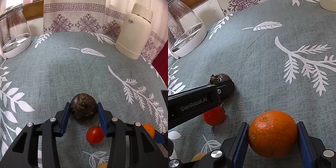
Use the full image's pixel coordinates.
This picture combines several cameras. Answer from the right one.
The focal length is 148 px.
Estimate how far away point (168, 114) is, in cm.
8.2
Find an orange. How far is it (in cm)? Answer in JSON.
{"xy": [273, 129], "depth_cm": 10.1}
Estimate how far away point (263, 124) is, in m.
0.10
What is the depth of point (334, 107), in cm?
13.3
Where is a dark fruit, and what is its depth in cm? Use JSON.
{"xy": [219, 78], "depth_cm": 19.8}
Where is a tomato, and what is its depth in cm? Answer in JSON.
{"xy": [213, 117], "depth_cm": 16.2}
